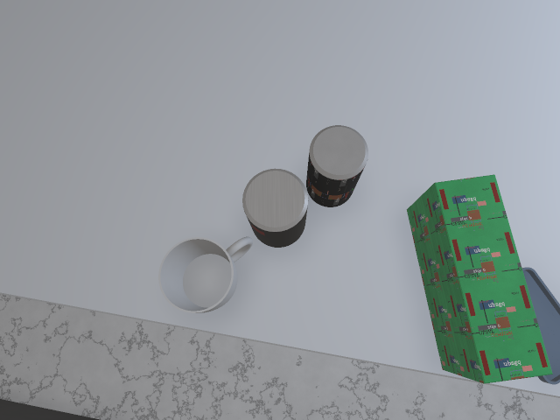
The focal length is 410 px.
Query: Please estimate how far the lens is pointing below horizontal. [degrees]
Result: Around 75 deg
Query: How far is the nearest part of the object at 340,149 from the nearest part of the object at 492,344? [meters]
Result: Around 0.077 meters
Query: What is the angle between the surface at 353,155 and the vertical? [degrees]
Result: Around 90 deg
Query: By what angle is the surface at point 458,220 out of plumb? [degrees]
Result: Around 90 deg
